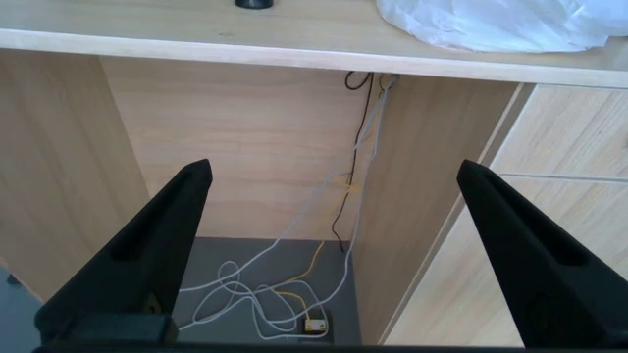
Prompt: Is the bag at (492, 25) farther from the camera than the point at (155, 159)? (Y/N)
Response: N.

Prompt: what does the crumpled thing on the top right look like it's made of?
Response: Thin translucent plastic

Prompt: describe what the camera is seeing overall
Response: A light wood-look desk seen from the front, with an open space underneath where white, black and yellow cables hang down and tangle on a grey floor. A crumpled translucent bag and part of a black object sit on top, and there are drawer-like panels on the right. Two black gripper fingers frame the view from the left and right.

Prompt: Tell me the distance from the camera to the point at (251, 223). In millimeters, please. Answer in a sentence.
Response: The point at (251, 223) sits 1270 mm from the camera.

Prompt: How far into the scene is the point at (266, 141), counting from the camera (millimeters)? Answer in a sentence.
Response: The camera sees the point at (266, 141) at a depth of 1012 mm.

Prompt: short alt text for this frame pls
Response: Gripper facing tangled cables under a wooden desk

